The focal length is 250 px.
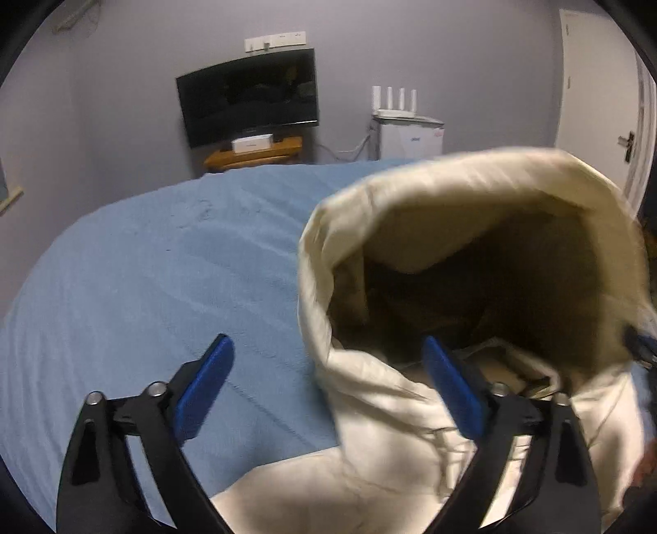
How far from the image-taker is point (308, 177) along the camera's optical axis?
560 millimetres

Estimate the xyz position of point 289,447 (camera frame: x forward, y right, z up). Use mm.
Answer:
(183, -36, -158)

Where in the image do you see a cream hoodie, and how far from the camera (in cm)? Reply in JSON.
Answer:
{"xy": [390, 436], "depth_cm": 15.1}

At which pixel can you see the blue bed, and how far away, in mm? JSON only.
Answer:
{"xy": [144, 267], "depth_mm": 351}

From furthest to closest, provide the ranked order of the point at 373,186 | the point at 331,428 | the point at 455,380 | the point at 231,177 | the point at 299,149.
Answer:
1. the point at 299,149
2. the point at 231,177
3. the point at 331,428
4. the point at 373,186
5. the point at 455,380

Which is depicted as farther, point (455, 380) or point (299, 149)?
point (299, 149)

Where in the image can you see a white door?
(596, 103)

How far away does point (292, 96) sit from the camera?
3.462 feet

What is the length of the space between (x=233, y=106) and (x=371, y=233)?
4.365ft

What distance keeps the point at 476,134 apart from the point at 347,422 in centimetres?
181.4

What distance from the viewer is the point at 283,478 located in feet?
0.480

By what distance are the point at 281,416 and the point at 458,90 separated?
1735 mm

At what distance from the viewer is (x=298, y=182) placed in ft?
1.769

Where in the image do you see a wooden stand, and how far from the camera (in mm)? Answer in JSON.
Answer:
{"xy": [255, 154], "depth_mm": 1075}

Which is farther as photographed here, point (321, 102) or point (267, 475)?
point (321, 102)

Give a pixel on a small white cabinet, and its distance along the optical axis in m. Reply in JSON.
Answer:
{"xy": [407, 136], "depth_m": 1.167}

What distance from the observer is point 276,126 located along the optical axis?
3.787ft

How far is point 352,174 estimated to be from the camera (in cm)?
57.0

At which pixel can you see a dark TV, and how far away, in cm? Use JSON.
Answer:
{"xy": [246, 97], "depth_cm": 101.4}

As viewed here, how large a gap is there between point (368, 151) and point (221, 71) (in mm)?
954

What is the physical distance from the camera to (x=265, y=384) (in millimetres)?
228

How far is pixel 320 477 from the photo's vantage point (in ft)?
0.482

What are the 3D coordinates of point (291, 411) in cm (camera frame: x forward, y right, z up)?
(20.9, -3.6, -13.2)
